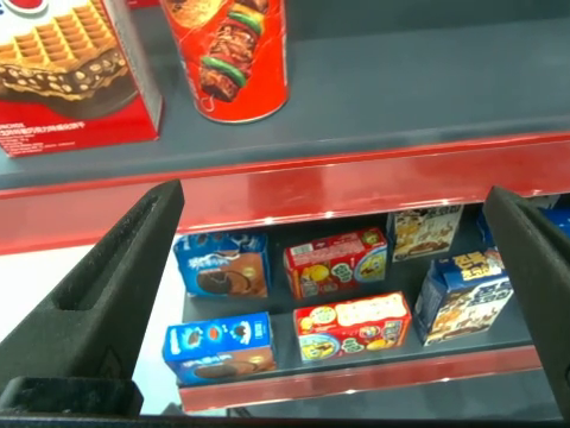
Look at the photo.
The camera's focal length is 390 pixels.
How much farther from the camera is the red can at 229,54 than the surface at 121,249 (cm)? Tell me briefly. Estimated 13.3 cm.
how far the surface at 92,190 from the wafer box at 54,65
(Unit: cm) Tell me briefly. Just about 7.2 cm.
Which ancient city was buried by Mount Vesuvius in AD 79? Pompeii was buried by the eruption of Mount Vesuvius in AD 79.
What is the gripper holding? Nothing
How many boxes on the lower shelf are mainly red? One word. Two
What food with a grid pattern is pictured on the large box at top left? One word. Waffle
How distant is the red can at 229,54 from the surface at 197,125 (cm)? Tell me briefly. Looks like 5.6 cm.
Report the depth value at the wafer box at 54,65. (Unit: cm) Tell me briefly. Roughly 21.4 cm.
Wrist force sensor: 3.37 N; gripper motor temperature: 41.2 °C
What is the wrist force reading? 3.37 N
